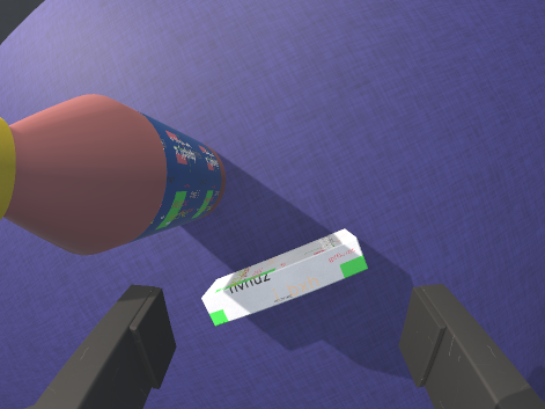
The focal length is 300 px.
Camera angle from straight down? around 5 degrees
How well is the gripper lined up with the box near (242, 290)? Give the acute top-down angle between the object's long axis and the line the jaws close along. around 22 degrees
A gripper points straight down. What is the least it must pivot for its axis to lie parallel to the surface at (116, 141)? around 26 degrees
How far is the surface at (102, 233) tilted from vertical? around 26 degrees
